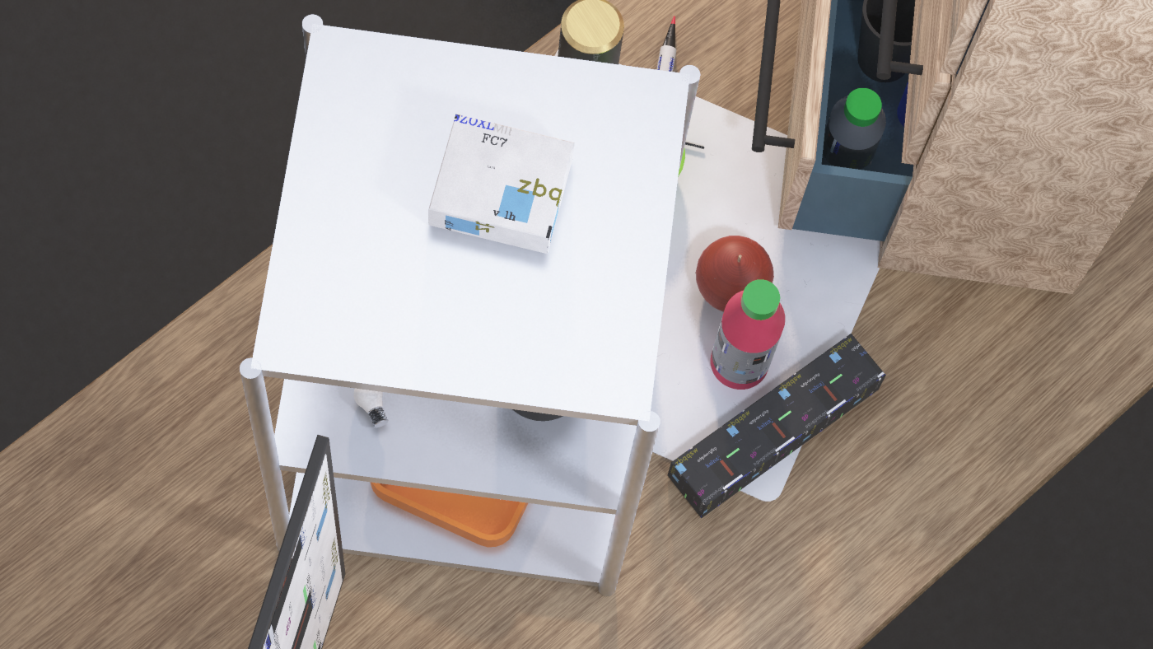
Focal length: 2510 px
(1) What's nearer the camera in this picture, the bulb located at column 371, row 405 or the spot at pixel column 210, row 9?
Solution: The bulb located at column 371, row 405
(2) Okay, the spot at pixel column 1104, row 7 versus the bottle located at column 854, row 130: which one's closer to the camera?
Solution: The spot at pixel column 1104, row 7
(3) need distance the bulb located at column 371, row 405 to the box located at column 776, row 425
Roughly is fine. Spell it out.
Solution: Thirty-nine centimetres
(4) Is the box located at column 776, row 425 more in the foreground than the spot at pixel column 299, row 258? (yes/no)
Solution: No
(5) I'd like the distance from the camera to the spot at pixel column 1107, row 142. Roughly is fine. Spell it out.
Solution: One hundred ninety centimetres
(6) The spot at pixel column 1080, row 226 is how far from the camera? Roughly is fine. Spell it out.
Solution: Two hundred five centimetres
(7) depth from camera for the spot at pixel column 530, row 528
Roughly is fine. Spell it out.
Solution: Two hundred seven centimetres
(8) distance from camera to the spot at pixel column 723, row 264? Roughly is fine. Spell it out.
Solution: Two hundred eleven centimetres
